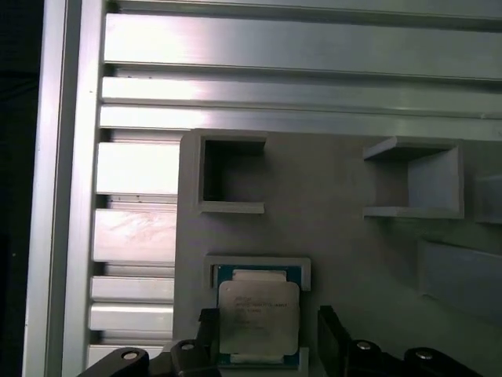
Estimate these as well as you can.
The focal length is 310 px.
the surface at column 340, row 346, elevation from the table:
7.7 centimetres
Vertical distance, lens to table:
18.8 centimetres
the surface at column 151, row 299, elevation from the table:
0.0 centimetres
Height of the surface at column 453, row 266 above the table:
3.5 centimetres
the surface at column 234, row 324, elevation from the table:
2.4 centimetres
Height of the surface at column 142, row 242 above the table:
0.0 centimetres
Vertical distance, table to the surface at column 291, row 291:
2.2 centimetres
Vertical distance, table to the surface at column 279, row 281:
2.1 centimetres
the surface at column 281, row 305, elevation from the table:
2.3 centimetres
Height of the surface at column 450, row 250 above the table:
3.2 centimetres
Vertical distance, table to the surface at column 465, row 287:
4.3 centimetres
